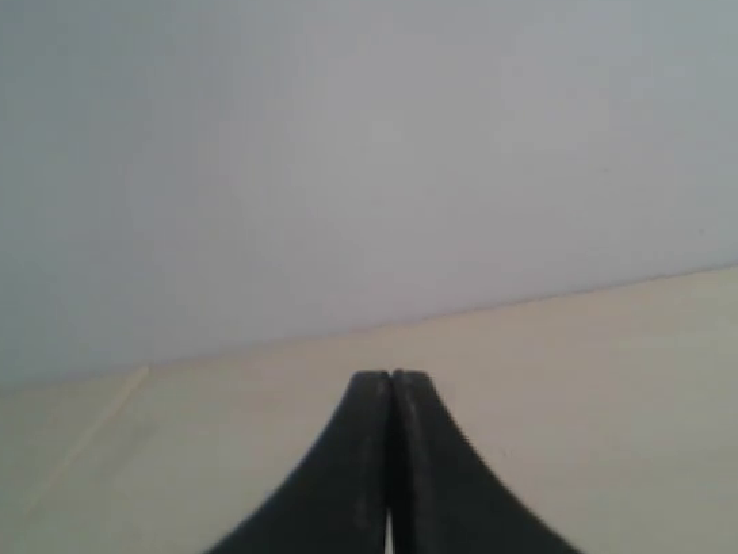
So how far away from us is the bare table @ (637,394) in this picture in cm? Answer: 51
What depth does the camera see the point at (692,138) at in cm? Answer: 62
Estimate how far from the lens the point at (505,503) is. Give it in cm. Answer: 8
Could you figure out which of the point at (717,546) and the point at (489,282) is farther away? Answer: point at (489,282)
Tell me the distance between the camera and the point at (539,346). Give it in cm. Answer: 61
